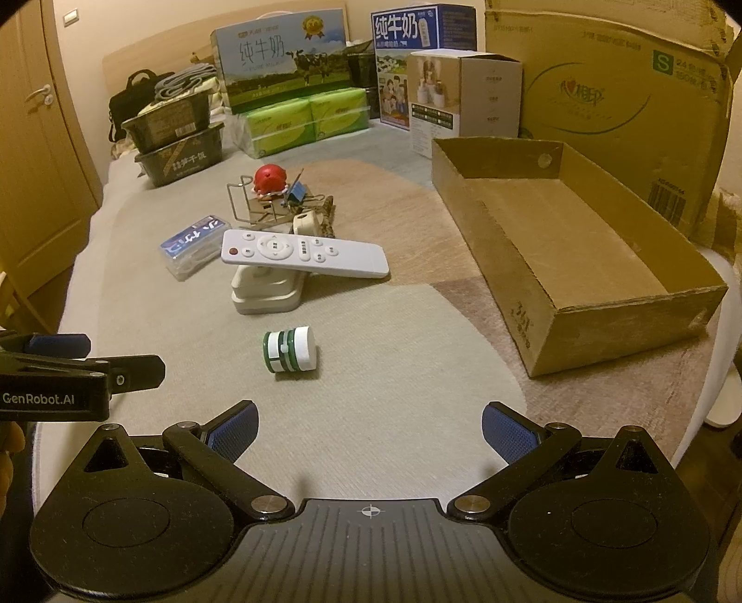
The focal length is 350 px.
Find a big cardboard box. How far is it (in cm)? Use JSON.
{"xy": [617, 92], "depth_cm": 28.5}
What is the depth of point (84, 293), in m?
0.357
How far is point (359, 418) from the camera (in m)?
0.218
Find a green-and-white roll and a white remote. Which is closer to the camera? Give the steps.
Green-and-white roll: at (290, 349), depth ~ 23.0 cm
White remote: at (302, 255), depth ~ 28.0 cm
Depths: 23.0 < 28.0
Closer: green-and-white roll
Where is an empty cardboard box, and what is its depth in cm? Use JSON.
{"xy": [580, 241], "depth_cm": 33.3}
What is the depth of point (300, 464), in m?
0.198
